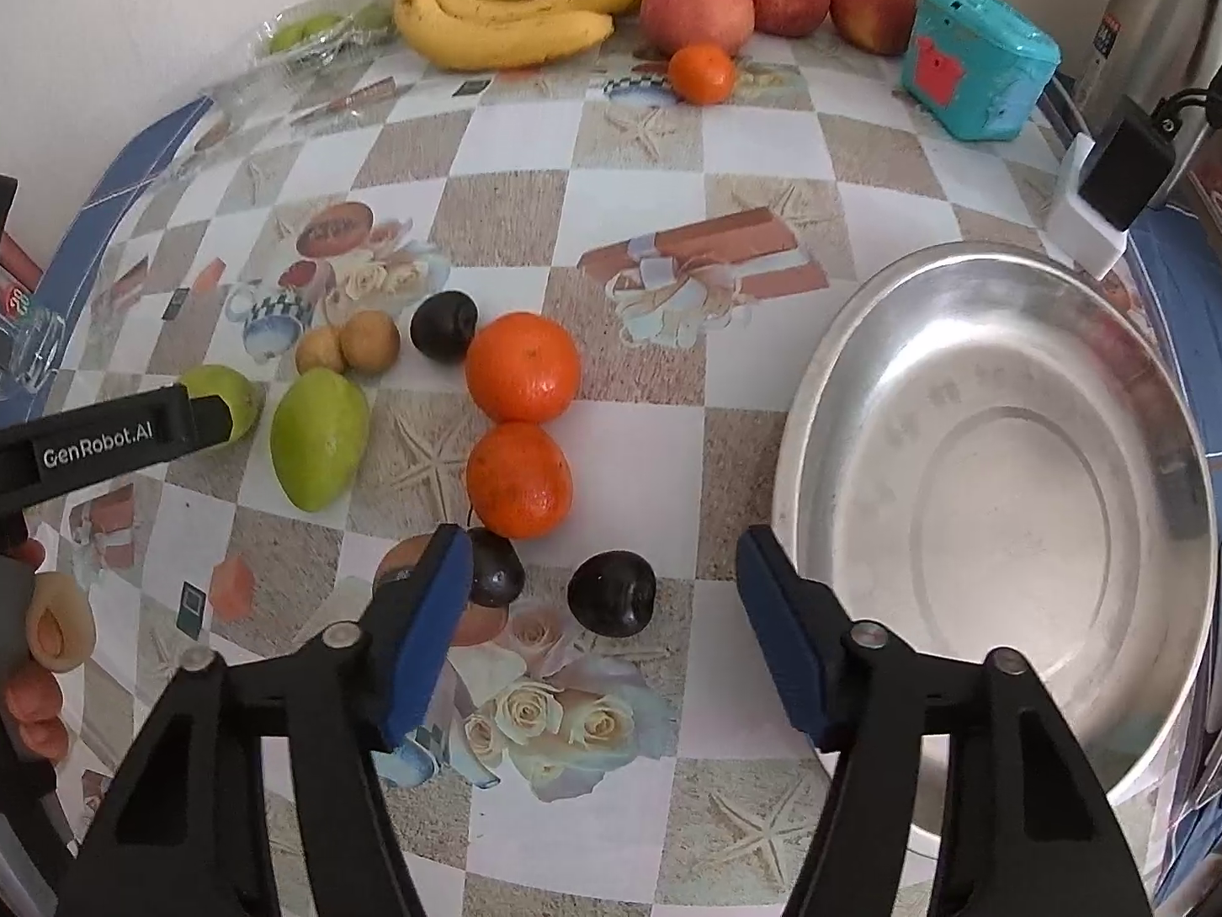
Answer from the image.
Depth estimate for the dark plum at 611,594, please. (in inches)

5.6 in

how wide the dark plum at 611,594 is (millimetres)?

27 mm

